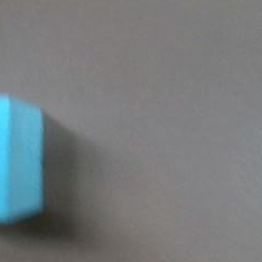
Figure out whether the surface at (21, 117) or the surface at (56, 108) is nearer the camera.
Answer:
surface at (21, 117)
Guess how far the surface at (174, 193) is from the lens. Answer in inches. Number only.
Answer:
10.1
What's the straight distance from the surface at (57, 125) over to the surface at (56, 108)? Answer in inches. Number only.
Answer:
0.4
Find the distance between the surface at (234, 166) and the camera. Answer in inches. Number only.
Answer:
10.1
